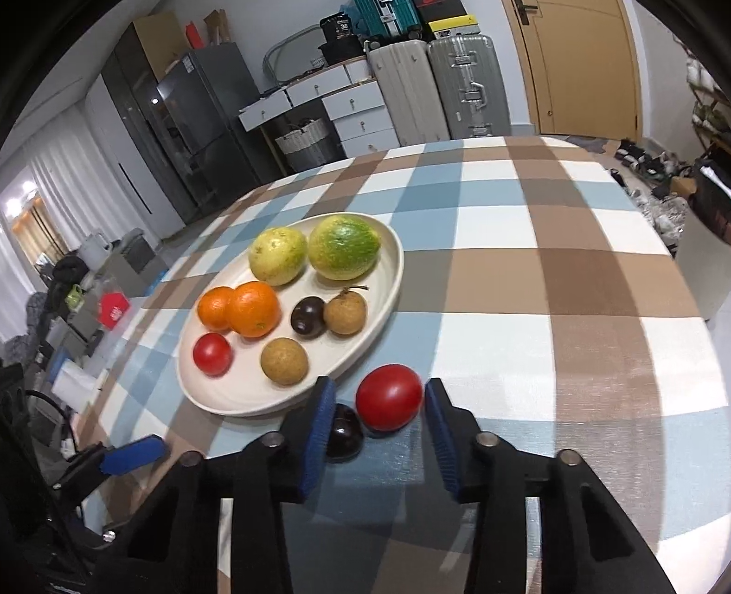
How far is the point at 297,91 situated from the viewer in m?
1.363

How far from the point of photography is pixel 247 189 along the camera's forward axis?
6.595 feet

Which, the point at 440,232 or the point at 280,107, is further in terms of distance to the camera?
the point at 280,107

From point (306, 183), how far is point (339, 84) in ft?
4.327

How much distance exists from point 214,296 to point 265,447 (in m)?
0.179

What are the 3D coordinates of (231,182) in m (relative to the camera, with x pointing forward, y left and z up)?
(1.989, 1.081, 0.939)

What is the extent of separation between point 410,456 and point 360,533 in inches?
1.79

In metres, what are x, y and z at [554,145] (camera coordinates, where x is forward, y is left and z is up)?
(0.309, -0.274, 0.233)

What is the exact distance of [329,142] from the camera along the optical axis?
5.604ft

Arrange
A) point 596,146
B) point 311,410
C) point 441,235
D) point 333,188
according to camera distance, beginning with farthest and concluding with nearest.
point 596,146 → point 333,188 → point 441,235 → point 311,410

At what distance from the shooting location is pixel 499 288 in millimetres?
168

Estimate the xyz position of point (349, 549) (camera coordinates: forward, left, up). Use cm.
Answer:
(9.1, 0.9, -11.3)

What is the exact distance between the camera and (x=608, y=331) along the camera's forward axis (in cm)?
11.7

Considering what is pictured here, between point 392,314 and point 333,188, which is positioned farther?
point 333,188

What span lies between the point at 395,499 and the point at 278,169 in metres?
2.349

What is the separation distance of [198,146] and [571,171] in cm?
245.2

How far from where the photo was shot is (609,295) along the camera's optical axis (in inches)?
5.16

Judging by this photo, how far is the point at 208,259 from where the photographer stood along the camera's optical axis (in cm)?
39.7

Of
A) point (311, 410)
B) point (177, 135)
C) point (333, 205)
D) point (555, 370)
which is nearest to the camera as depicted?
point (311, 410)

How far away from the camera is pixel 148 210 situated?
256.3 cm

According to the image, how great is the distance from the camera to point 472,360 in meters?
0.141

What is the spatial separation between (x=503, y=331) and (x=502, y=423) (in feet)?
0.178

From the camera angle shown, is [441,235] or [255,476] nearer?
[255,476]
